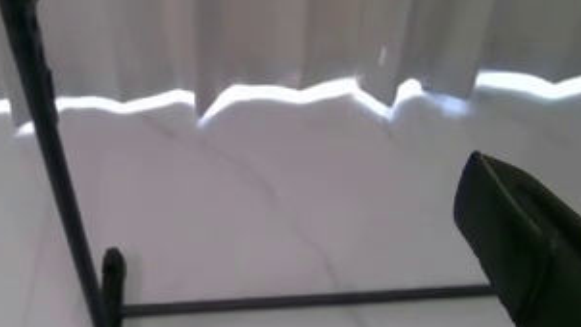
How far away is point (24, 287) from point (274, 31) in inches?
30.10

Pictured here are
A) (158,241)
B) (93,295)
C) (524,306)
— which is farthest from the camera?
(158,241)

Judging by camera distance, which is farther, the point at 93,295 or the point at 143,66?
the point at 143,66

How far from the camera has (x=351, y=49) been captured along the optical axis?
1466 mm

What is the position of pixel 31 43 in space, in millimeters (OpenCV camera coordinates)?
(-224, -106, 517)

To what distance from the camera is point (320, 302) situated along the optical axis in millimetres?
1053

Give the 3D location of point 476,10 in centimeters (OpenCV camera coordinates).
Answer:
(37.0, -31.0, 137.0)

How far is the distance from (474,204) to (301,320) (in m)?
0.846

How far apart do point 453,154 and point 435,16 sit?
0.295 meters

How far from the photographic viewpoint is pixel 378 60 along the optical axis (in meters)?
1.442

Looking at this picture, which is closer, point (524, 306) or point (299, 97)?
point (524, 306)

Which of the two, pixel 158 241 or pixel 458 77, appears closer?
pixel 158 241

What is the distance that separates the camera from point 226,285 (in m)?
1.074

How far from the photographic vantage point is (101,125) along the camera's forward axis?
1.403 meters

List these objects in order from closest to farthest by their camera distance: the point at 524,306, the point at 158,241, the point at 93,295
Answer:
the point at 524,306 → the point at 93,295 → the point at 158,241

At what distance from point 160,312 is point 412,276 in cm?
43.7

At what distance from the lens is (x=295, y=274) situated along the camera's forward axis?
3.621 ft

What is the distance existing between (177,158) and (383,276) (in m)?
0.497

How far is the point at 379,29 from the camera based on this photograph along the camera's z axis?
1400 millimetres

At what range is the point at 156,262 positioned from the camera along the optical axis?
3.618 feet

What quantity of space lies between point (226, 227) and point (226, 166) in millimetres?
181

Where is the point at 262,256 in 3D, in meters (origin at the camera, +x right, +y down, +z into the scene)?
(-0.051, 0.170, 1.130)

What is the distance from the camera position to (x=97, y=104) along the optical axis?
144.9 centimetres
